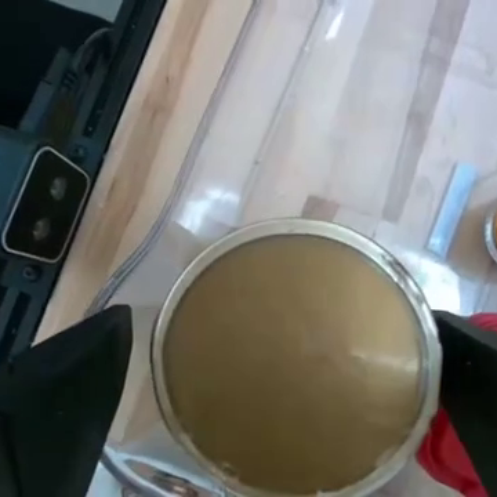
Operator: Does the red box at column 446, row 449 appear on the left or right relative to the tool tip?
Robot: right
Operator: How far is the red box at column 446, row 449 from where the picture was taken?
Robot: Looks like 4.5 inches.
